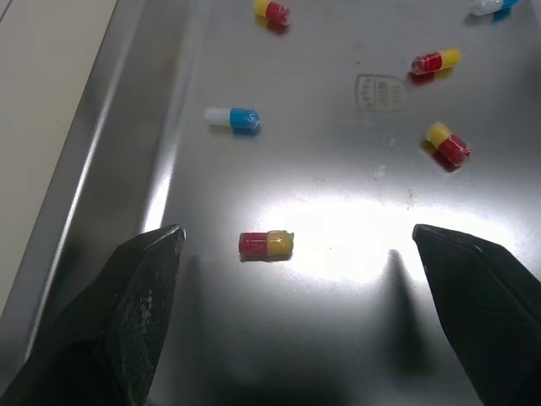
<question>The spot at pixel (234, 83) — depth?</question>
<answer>14.9cm.</answer>
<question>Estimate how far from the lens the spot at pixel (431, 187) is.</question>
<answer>12.5cm.</answer>
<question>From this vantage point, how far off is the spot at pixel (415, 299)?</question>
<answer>10.9cm.</answer>
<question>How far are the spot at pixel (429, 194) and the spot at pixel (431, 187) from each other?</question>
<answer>0.3cm.</answer>
